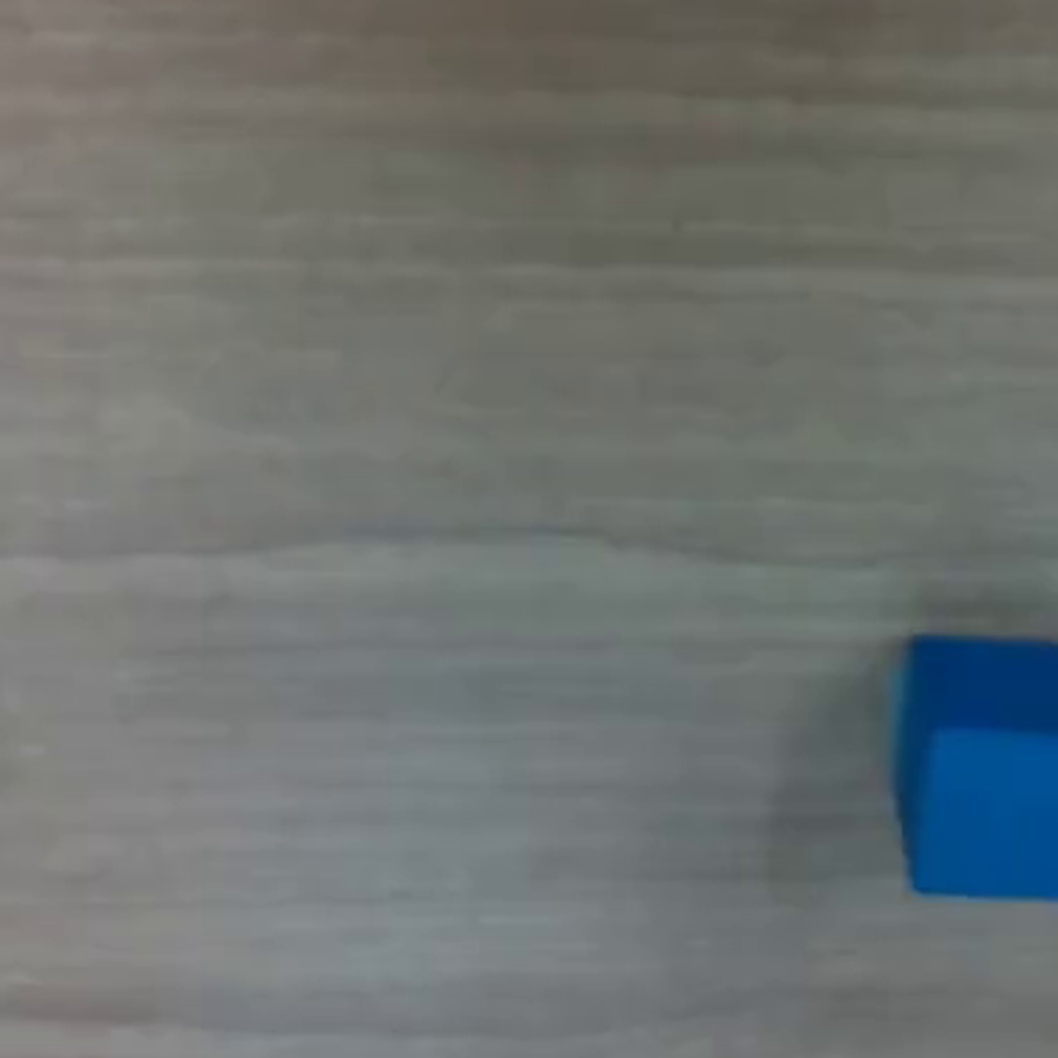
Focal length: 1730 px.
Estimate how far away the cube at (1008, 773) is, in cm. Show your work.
Real span ≈ 3.5 cm
Endpoints: (1001, 899), (1016, 641)
Span in the image = √((1016 − 1001)² + (899 − 641)²) = 258 px
Depth = focal length × real span ÷ span in the image = 1730 × 3.5 ÷ 258 = 23.5 cm
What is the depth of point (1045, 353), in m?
0.223
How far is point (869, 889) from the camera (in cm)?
25.8
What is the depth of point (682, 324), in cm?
22.1
